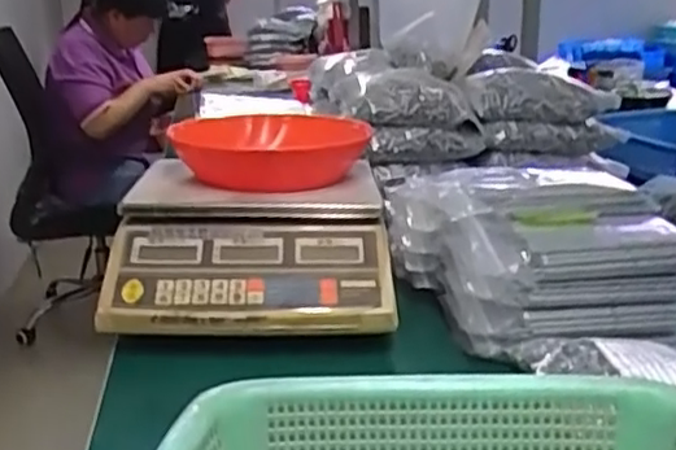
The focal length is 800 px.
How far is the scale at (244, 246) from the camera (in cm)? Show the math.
Edge pixels: (111, 246), (389, 250)
Actual span ≈ 27.3 cm
Apparent span = √((389 − 111)² + (250 − 246)²) = 278 px
Depth = focal length × actual span ÷ apparent span = 800 × 27.3 ÷ 278 = 78.6 cm
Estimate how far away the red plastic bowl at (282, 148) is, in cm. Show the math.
Edge pixels: (166, 135), (372, 135)
Actual span ≈ 22.3 cm
Apparent span = 372 − 166 = 206 px
Depth = focal length × actual span ÷ apparent span = 800 × 22.3 ÷ 206 = 86.6 cm
